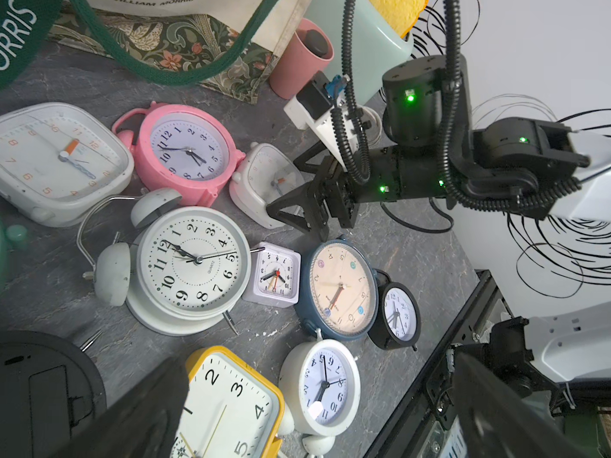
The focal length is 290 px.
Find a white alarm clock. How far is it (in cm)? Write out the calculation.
Pixel: (47, 156)
Opposite edges: (13, 203), (87, 113)
Apparent span = sqrt((87 - 13)**2 + (203 - 113)**2) = 117 px
Actual span ~ 9.6 cm
Depth = focal length * actual span / apparent span = 290 * 9.6 / 117 = 23.8 cm
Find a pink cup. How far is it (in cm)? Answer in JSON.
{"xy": [299, 65], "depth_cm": 44.8}
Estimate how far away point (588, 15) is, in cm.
51.8
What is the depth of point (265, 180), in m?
0.375
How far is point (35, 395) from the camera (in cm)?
18.1
